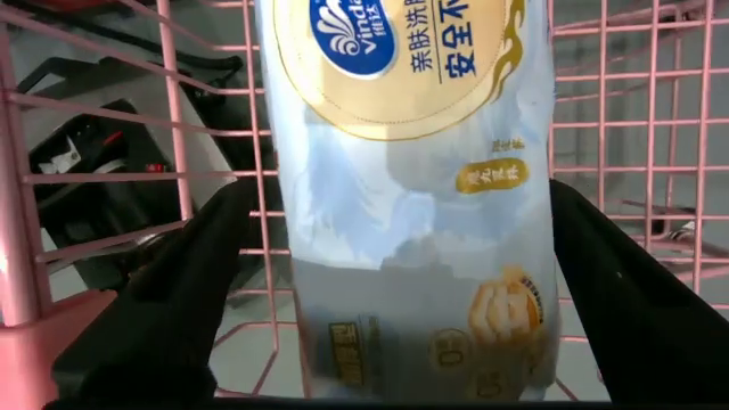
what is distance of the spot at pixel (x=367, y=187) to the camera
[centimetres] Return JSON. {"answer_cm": 8.7}
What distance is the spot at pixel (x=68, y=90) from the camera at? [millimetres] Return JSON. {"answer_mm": 678}
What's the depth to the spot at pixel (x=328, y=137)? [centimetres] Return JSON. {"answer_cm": 8.7}
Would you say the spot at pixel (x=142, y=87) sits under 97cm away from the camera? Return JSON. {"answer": true}
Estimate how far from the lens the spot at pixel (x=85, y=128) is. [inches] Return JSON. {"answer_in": 27.5}
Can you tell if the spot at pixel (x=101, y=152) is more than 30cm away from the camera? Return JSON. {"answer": true}
